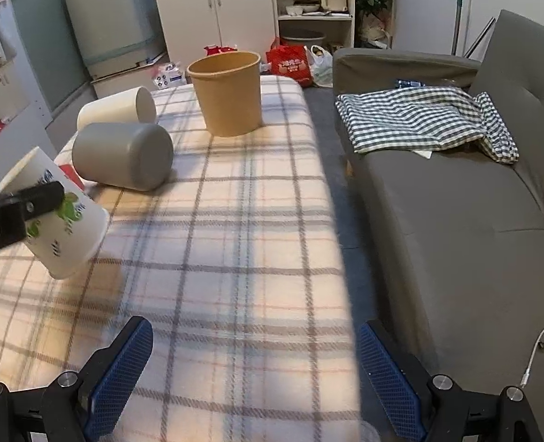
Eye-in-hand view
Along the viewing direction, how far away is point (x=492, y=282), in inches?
about 15.7 in
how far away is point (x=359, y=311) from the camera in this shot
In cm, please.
about 69.4 cm
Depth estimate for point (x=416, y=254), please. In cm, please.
about 46.3 cm
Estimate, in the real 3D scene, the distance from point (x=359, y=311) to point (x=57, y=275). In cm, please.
about 68.0 cm
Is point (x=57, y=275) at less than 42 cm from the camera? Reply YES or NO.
YES
